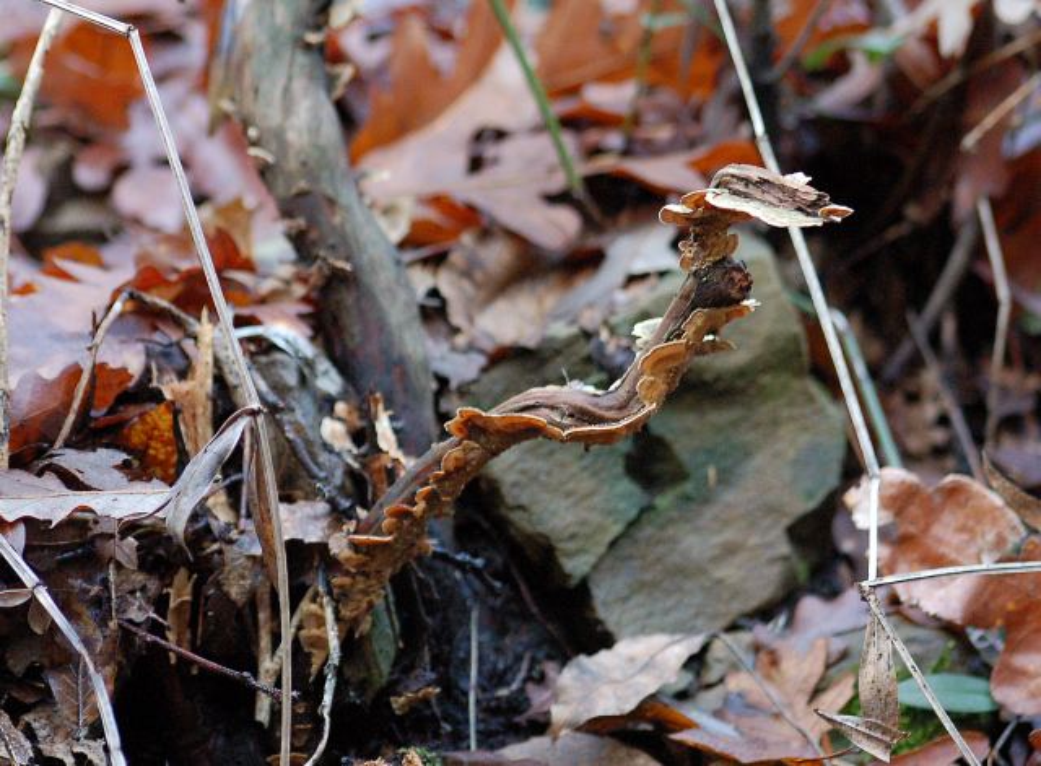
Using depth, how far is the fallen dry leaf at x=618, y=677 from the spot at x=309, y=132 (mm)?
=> Close to 236 millimetres.
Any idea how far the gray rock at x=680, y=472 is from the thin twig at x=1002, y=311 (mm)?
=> approx 179 millimetres
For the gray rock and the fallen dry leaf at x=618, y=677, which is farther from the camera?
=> I'd go with the gray rock.
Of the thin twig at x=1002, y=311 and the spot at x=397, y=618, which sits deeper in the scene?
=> That would be the thin twig at x=1002, y=311.
